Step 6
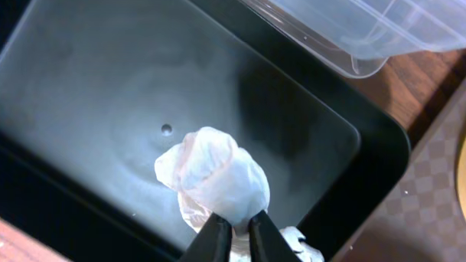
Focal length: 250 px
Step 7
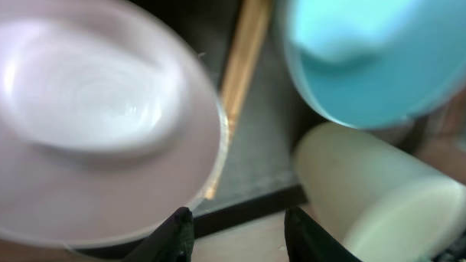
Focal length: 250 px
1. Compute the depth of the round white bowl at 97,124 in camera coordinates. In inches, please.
Approx. 5.7 inches.
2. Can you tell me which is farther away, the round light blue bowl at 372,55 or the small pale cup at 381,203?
The round light blue bowl.
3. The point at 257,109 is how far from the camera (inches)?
Approx. 6.7 inches.
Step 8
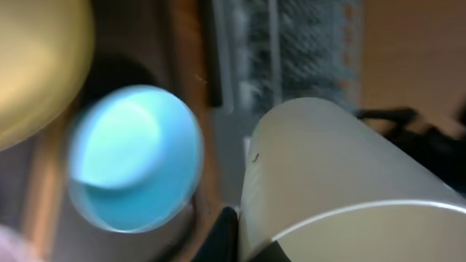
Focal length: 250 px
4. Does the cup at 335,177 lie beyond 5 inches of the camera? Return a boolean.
False
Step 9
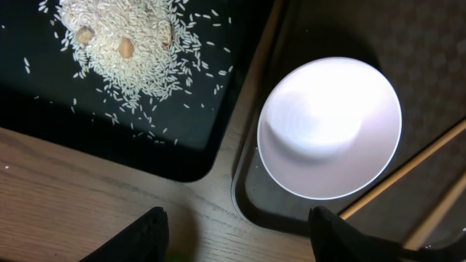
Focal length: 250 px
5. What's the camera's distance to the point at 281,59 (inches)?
Approx. 9.0 inches.
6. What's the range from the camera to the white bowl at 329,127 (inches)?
Approx. 9.5 inches.
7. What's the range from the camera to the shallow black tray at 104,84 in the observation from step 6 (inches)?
Approx. 7.1 inches.
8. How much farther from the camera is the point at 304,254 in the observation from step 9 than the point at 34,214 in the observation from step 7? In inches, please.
6.6 inches.
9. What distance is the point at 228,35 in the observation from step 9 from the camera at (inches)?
Approx. 8.7 inches.
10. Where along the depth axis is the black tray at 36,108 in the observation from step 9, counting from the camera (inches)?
Approx. 9.2 inches.
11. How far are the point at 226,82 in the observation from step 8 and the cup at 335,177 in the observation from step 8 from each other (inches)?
Approx. 9.8 inches.
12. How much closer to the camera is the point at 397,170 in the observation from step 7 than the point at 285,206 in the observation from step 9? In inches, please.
5.7 inches.
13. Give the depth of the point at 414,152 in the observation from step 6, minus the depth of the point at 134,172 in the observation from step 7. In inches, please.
0.9 inches.
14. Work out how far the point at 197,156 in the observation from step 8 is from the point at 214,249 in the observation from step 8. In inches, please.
Approx. 7.5 inches.
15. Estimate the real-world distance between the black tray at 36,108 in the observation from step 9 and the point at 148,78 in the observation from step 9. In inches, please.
Approx. 4.4 inches.
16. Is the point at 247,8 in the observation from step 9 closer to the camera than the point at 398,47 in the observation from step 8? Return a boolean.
True
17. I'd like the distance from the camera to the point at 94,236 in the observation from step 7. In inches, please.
Approx. 5.1 inches.
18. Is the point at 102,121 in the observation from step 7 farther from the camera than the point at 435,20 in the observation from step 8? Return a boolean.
False
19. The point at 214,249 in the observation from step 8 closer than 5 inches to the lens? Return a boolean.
True
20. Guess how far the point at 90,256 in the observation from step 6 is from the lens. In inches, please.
Approx. 6.4 inches.
